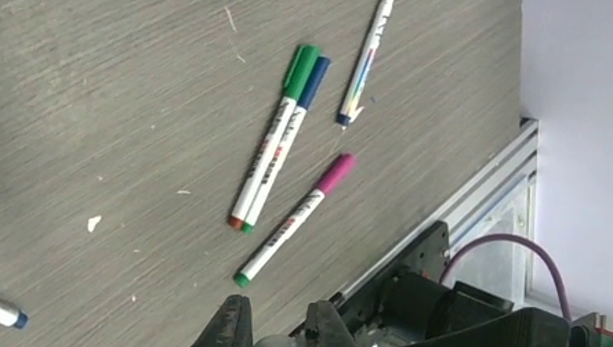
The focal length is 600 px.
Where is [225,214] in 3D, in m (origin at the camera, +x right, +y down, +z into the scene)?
(-0.058, 0.030, 0.424)

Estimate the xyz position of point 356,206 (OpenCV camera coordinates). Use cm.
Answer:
(4.4, 3.1, 53.5)

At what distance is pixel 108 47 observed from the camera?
0.331 meters

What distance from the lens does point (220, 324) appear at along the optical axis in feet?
0.379

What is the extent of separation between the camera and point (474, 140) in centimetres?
65.6

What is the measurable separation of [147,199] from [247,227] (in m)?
0.085

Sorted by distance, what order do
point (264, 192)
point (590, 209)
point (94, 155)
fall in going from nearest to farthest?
point (94, 155) → point (264, 192) → point (590, 209)

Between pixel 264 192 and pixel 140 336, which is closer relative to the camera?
pixel 140 336

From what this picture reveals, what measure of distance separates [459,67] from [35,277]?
0.435 meters

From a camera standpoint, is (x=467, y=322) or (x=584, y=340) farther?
(x=467, y=322)

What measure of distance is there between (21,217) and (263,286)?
207 millimetres

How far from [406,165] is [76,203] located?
32.8cm

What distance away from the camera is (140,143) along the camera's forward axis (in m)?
0.359

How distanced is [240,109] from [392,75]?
0.169 metres

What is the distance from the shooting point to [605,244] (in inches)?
30.63

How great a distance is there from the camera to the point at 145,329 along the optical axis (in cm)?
39.5

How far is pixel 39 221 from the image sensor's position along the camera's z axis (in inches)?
12.73

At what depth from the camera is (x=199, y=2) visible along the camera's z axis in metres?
0.368

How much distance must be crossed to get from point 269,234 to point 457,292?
0.188 metres

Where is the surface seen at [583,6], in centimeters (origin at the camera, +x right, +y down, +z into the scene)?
(28.5, -17.1, 64.5)

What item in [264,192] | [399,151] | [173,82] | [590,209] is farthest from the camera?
[590,209]

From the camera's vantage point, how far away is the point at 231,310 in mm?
125
